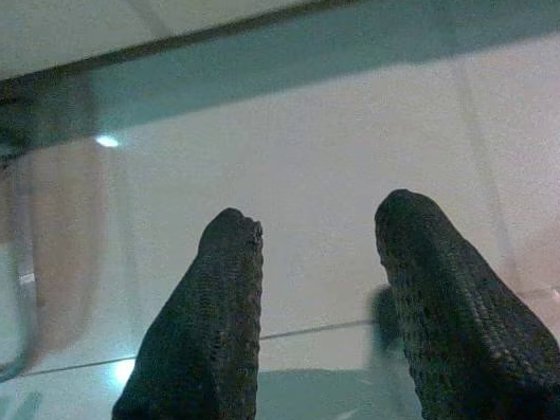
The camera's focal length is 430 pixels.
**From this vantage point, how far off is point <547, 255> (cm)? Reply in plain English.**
Point <547, 255> sits about 59.5 centimeters away.

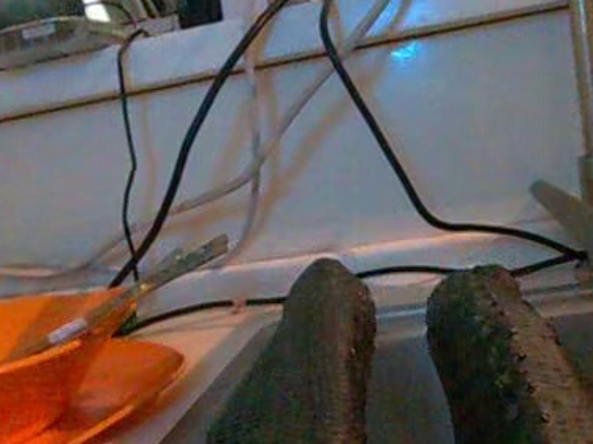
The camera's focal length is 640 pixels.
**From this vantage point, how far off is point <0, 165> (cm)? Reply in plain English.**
Point <0, 165> sits about 57.7 centimeters away.

